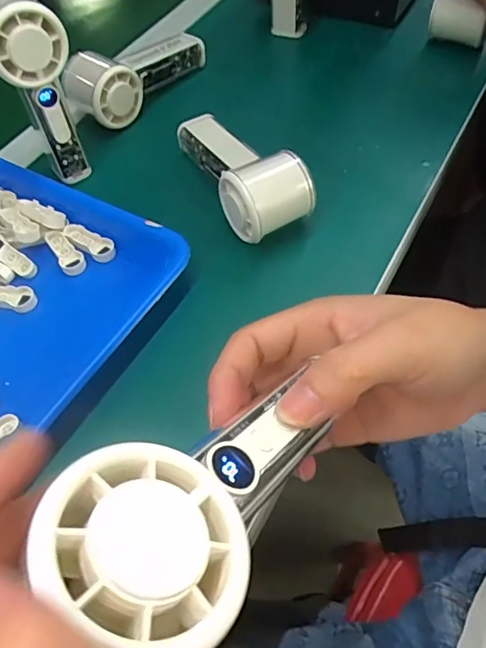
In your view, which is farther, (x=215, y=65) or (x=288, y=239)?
(x=215, y=65)

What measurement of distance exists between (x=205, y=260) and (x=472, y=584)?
34.2 cm

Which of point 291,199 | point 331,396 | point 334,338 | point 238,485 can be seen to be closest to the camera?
point 238,485

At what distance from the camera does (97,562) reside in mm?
123

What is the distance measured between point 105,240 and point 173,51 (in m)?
0.24

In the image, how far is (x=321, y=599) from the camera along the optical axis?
2.632ft

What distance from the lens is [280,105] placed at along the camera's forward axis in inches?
21.20

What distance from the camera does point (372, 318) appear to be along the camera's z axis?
0.22 m

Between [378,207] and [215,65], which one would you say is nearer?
[378,207]

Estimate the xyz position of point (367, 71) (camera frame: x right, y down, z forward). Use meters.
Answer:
(0.136, -0.276, 0.563)

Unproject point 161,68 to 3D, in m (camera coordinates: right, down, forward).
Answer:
(-0.083, -0.260, 0.524)

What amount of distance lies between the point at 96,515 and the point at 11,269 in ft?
1.05

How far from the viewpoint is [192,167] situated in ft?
1.53

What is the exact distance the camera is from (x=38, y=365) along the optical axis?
36.7 centimetres

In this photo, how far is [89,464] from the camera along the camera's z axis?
0.465 ft

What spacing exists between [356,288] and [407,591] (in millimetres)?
319

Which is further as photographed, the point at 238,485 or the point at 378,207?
the point at 378,207

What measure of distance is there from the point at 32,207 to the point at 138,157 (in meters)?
0.12

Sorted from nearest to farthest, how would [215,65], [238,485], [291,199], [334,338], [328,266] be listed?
1. [238,485]
2. [334,338]
3. [291,199]
4. [328,266]
5. [215,65]

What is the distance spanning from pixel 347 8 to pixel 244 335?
1.717ft

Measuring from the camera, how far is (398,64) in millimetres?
562

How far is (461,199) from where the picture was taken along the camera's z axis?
2.474 ft

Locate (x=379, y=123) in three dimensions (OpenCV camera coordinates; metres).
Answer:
(0.135, -0.198, 0.509)
